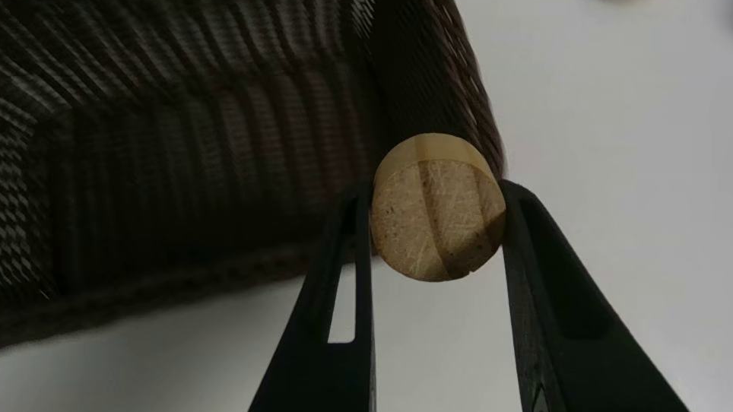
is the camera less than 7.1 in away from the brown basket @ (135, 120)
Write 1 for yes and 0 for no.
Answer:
0
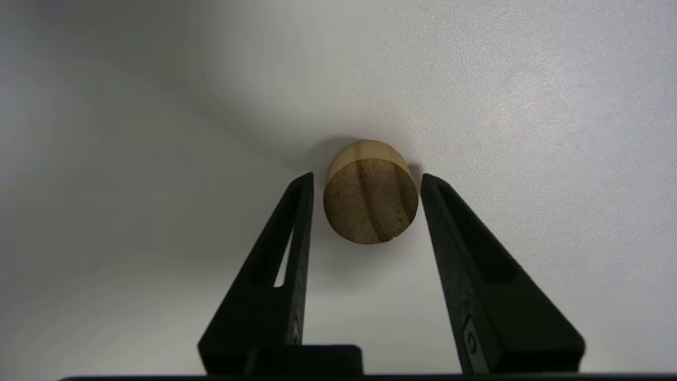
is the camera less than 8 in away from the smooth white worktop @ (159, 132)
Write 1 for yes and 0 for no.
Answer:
1
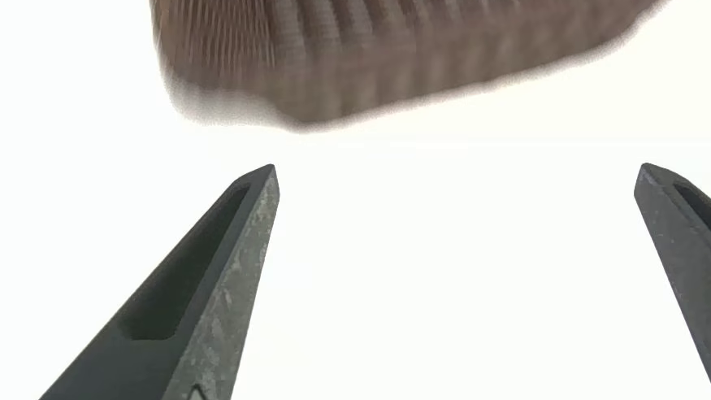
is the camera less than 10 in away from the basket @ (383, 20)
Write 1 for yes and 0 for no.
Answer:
0
